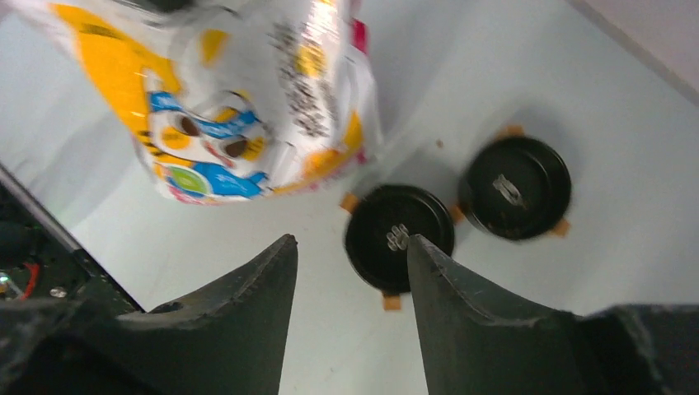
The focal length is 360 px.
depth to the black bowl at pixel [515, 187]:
44.5 cm
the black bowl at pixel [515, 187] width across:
12.1 cm
